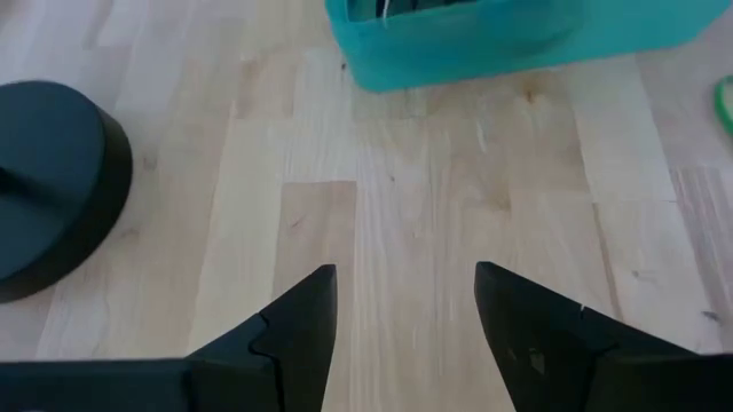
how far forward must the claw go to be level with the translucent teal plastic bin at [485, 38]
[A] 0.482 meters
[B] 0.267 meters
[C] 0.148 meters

[C]

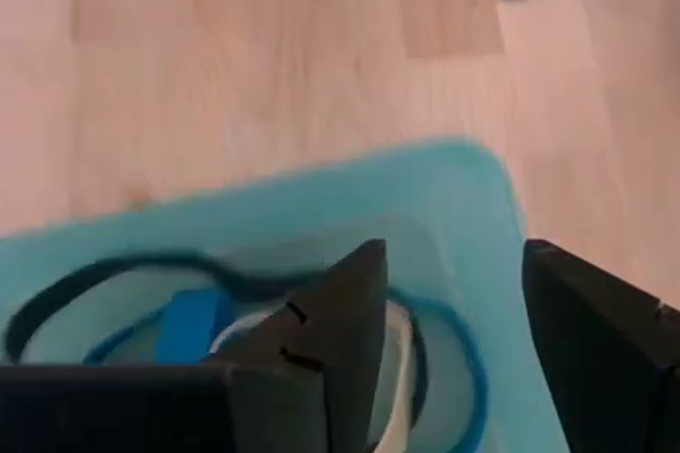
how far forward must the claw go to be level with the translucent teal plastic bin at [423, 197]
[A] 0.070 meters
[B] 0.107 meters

[B]

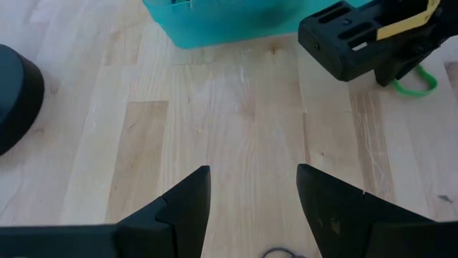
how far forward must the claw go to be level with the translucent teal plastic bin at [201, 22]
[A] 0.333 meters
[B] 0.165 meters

[B]

